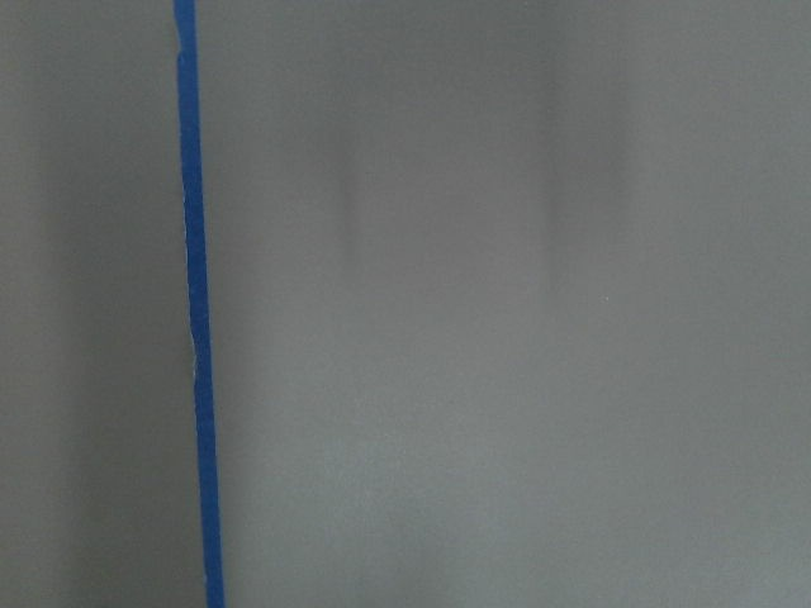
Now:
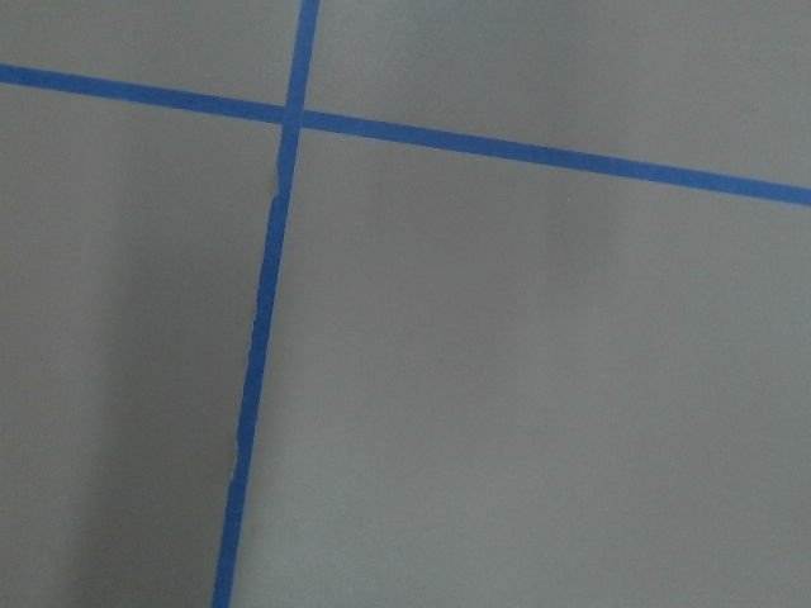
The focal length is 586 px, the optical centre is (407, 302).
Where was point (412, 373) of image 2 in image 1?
[370, 237]
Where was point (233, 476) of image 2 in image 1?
[196, 375]
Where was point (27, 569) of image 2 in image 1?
[6, 495]
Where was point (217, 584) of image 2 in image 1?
[202, 486]
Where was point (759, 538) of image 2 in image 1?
[779, 366]
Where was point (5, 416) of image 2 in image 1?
out of view
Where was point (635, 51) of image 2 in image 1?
out of view
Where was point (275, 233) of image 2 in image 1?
[188, 97]
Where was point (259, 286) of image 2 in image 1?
[182, 163]
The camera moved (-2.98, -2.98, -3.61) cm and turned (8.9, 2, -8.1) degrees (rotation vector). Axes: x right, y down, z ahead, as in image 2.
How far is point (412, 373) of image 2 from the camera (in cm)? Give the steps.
In image 1: (370, 237)
Lens distortion: small
With the camera's turn undone = (370, 237) rotated by (-8.9, -2, 8.1) degrees = (353, 322)
Parallax in x = 353 - 412 = -59 px
Pixels from centre = 353 - 407 = -54 px
Depth = (focal length * move right - pixels from centre * move ahead) / parallax = (586 * (-2.98) - (-54) * (-3.61)) / (-59) = (-1746.28 - 194.94) / (-59) = -1941.22 / (-59) = 32.9 cm
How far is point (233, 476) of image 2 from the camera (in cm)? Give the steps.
In image 1: (196, 375)
Lens distortion: small
With the camera's turn undone = (196, 375) rotated by (-8.9, -2, 8.1) degrees = (151, 438)
Parallax in x = 151 - 233 = -82 px
Pixels from centre = 151 - 407 = -256 px
Depth = (focal length * move right - pixels from centre * move ahead) / parallax = (586 * (-2.98) - (-256) * (-3.61)) / (-82) = (-1746.28 - 924.16) / (-82) = -2670.44 / (-82) = 32.6 cm
